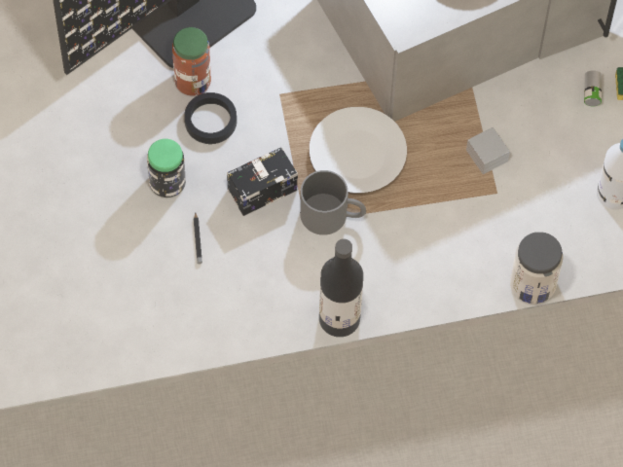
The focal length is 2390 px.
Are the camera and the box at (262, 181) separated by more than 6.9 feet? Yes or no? yes
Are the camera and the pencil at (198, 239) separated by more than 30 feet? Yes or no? no
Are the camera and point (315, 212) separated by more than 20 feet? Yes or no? no
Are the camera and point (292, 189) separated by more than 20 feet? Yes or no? no
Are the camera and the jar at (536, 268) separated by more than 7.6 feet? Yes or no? yes
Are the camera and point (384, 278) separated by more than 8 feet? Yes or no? yes
